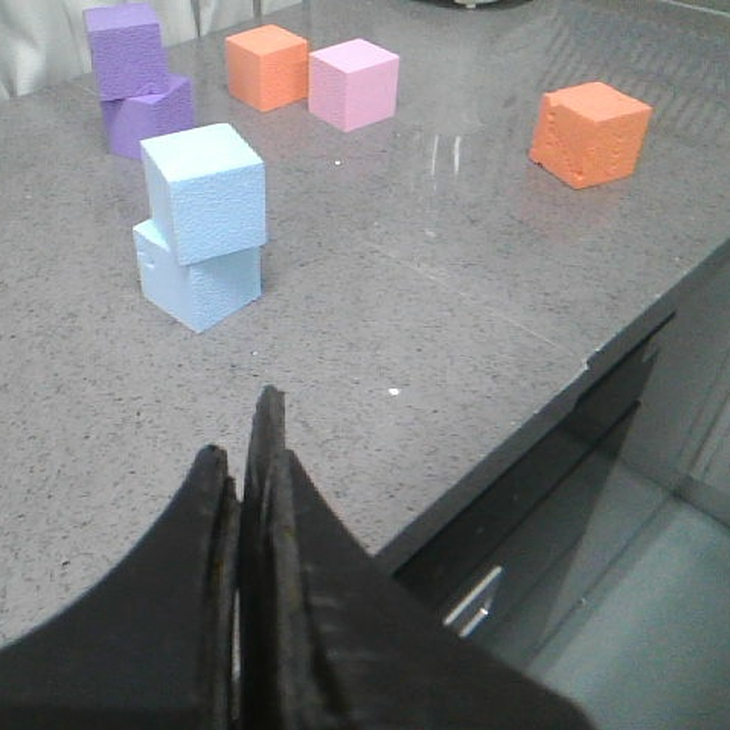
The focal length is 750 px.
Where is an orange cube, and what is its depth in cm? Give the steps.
Location: (590, 130)
Opposite edges: (574, 186), (602, 83)
Span in pixels = √((602 − 574)² + (186 − 83)²) = 107 px
Physical span ≈ 9.1 cm
Depth = focal length × physical span / span in pixels = 750 × 9.1 / 107 = 63.8 cm
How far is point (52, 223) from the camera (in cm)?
61.5
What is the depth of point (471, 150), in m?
0.682
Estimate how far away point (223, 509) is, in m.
0.107
